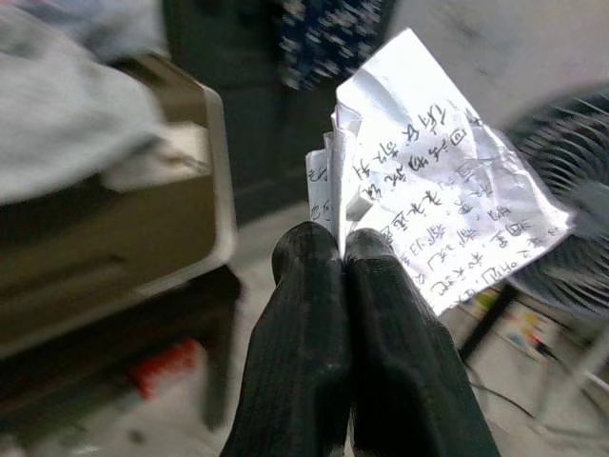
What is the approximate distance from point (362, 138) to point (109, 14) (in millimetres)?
403

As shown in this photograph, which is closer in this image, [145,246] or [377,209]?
[377,209]

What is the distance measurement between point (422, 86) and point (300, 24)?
902 millimetres

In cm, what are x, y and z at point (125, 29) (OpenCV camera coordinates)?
(-19.0, -21.2, 41.4)

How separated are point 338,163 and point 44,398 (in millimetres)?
453

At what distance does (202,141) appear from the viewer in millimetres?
385

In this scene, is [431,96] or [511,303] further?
[511,303]

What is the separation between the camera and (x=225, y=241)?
45.6 centimetres

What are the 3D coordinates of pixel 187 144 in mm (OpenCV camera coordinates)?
(-110, -79, 370)

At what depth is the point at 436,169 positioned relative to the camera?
0.383 ft

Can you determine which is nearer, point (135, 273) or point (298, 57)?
point (135, 273)

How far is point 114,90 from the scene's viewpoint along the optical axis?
0.32 meters

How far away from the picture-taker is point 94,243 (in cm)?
34.0

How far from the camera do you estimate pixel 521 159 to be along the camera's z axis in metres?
0.12

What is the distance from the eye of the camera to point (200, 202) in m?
0.41

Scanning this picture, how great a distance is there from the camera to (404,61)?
4.13 inches

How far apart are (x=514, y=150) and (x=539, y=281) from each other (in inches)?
17.38

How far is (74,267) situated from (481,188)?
34.0 cm

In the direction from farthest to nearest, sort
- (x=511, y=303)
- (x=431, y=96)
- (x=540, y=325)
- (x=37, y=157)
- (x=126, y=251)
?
(x=540, y=325) > (x=511, y=303) > (x=126, y=251) > (x=37, y=157) > (x=431, y=96)

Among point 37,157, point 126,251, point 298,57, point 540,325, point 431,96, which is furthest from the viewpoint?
point 540,325

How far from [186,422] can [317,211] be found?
895 millimetres

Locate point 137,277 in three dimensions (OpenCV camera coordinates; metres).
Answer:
(-0.166, 0.050, 0.390)

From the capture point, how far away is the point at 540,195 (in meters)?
0.12
